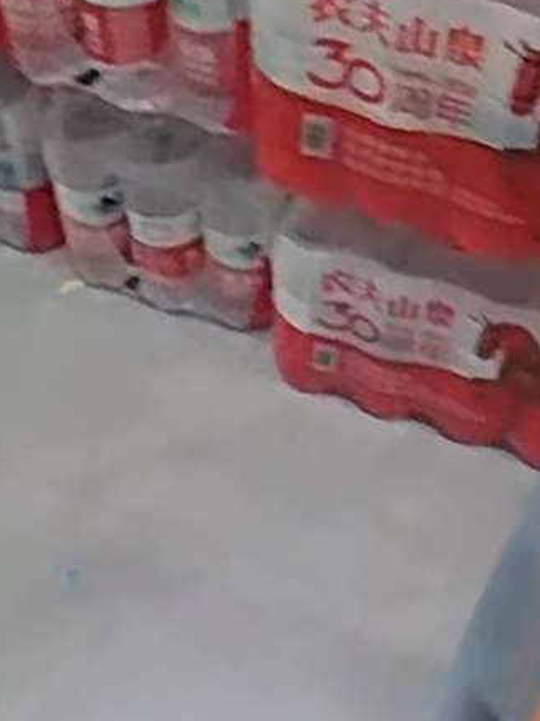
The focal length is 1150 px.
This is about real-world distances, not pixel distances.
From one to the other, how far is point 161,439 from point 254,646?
0.175m

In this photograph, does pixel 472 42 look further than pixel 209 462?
No

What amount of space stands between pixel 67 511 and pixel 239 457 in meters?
0.135

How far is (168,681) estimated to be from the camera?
802mm

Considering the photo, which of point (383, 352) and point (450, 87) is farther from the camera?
point (383, 352)

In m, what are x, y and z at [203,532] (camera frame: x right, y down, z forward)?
(-0.049, 0.125, 0.845)

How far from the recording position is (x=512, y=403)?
81.7cm

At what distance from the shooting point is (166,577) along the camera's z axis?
2.713 ft

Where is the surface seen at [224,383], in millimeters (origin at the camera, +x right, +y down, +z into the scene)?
(-36, 18, 917)

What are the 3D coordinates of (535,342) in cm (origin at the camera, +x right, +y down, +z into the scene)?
(17.5, -1.2, 75.3)

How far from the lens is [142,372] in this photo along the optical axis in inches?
35.94

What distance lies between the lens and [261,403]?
910mm

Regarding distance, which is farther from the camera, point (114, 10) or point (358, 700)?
point (358, 700)

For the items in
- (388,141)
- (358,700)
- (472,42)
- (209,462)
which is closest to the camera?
(472,42)

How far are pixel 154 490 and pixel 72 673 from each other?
5.50 inches

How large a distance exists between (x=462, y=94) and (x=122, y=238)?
38.0 cm

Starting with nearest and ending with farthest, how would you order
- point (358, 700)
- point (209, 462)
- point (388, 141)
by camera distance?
point (388, 141) < point (358, 700) < point (209, 462)

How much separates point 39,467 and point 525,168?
1.411ft

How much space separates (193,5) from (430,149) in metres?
0.169

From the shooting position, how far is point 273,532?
0.849 metres

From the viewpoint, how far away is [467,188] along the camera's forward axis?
645 millimetres

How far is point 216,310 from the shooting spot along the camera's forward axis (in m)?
0.936

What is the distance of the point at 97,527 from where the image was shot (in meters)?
0.838
